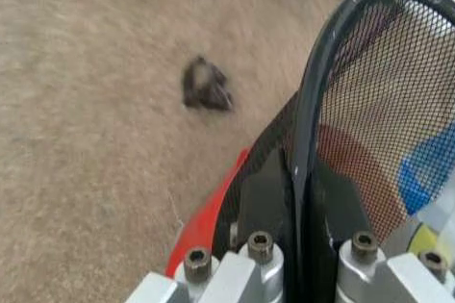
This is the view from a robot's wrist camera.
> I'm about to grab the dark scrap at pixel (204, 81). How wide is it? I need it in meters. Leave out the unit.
0.059
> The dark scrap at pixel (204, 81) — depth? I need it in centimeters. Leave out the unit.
41.3
